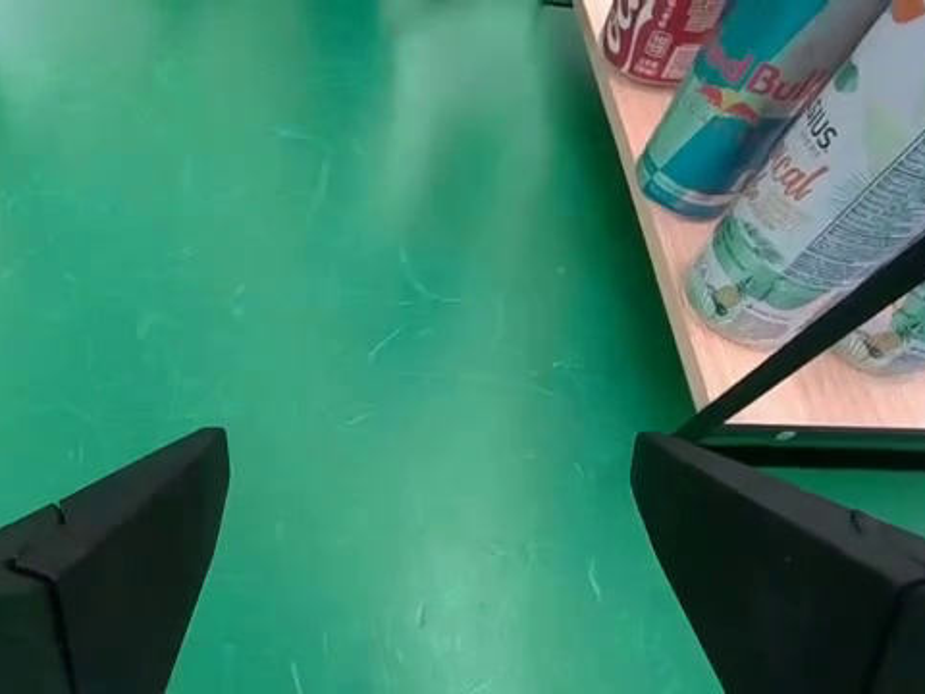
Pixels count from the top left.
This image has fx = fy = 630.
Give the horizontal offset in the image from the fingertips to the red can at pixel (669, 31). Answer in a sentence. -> The lateral shift required before the jaws line up with the red can at pixel (669, 31) is 16 cm right.
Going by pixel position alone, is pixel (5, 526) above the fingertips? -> No.
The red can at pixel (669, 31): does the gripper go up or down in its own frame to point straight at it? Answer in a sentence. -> To aim directly at the red can at pixel (669, 31), the end effector must shift, in its own frame, up.
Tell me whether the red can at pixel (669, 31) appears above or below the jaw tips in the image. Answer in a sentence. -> The red can at pixel (669, 31) appears above the jaw tips in the image.
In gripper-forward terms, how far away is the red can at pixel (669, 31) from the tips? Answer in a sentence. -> In the gripper's forward direction, the gap from the tips to the red can at pixel (669, 31) measures 30 cm.
